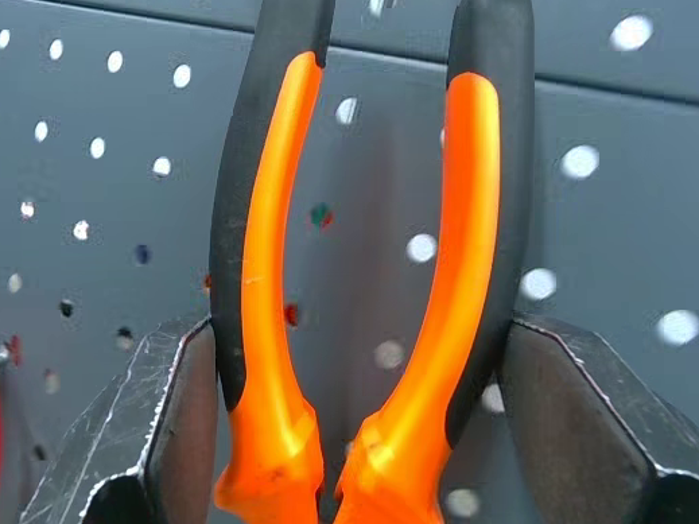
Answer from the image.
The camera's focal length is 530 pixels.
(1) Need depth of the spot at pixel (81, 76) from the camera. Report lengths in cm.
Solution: 15.4 cm
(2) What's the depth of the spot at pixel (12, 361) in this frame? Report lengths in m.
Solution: 0.165 m
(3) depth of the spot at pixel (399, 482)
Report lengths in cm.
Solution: 8.6 cm
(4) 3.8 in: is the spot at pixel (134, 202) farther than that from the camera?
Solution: yes
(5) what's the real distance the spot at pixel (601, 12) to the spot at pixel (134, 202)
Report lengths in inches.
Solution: 4.8 in
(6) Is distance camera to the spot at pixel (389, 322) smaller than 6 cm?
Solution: no
